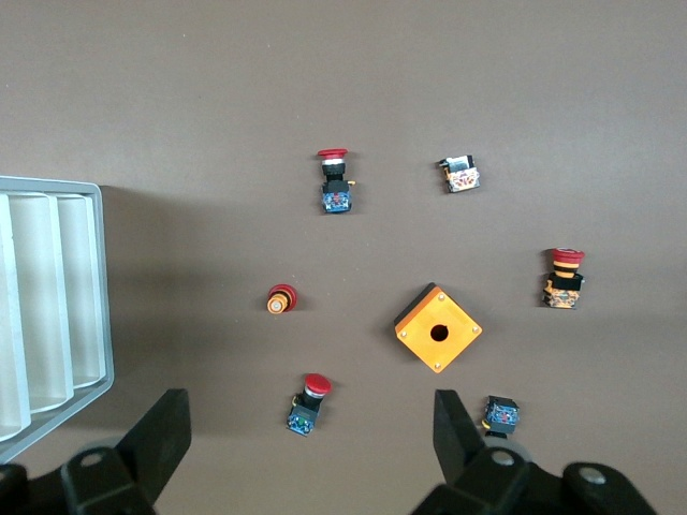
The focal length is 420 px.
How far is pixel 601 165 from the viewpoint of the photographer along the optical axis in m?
0.53

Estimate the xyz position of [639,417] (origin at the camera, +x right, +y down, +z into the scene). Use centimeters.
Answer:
(40.6, 21.6, 57.2)

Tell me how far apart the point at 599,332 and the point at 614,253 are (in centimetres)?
10.7

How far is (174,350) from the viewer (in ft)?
1.91

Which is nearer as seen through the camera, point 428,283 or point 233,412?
point 428,283

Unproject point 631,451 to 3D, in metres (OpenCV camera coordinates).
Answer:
(0.400, 0.266, 0.579)

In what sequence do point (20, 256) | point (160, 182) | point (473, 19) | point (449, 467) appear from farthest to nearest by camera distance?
1. point (160, 182)
2. point (473, 19)
3. point (20, 256)
4. point (449, 467)

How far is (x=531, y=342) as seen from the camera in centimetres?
56.2

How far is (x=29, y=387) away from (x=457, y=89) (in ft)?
2.05

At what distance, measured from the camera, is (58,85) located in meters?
0.54

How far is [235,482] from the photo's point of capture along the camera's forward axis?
0.61m

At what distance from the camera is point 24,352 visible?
1.528ft

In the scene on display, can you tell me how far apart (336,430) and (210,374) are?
0.639 ft

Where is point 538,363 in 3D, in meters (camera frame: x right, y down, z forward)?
(0.262, 0.138, 0.566)

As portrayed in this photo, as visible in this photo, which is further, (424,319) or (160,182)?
(160,182)

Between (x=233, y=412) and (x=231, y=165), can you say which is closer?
(x=231, y=165)

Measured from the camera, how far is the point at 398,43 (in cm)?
51.3

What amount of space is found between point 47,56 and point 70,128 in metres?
0.09

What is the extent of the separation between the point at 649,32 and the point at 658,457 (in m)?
0.56

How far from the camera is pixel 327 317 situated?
0.57 m

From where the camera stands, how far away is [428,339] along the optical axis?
1.644 feet

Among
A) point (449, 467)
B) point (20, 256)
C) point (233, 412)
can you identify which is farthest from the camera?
point (233, 412)

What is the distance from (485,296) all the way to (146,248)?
18.19 inches
